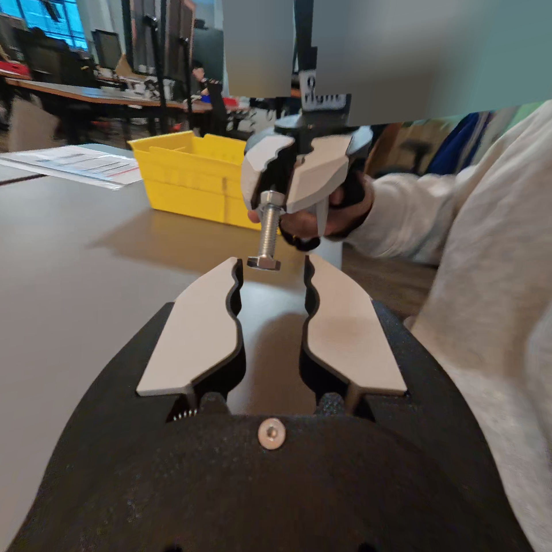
- How far does the yellow bin @ (191, 176) lie from the point of view of this shot?
A: 35.6 centimetres
B: 20.9 centimetres
C: 7.2 centimetres
D: 12.2 centimetres
- A
- How much distance separates the camera from the nut @ (271, 199)?
A: 12.5 centimetres
B: 41.1 centimetres
C: 74.7 centimetres
D: 22.7 centimetres
- A
- What's the depth to the surface at (414, 267)?
A: 432.7 centimetres
B: 126.6 centimetres
C: 190.7 centimetres
D: 287.3 centimetres
- C
- Between the surface at (42, 371) and the nut @ (271, 199), what's the distance?
A: 161.4 centimetres
B: 81.6 centimetres
C: 41.3 centimetres
D: 20.9 centimetres
- D
- Of the two, the grey table @ (74, 268) and the surface at (200, 94), which is closest to the camera?
A: the grey table @ (74, 268)
B: the surface at (200, 94)
- A
- The silver bolt @ (268, 230): less than 20 centimetres from camera?
A: No
B: Yes
- B
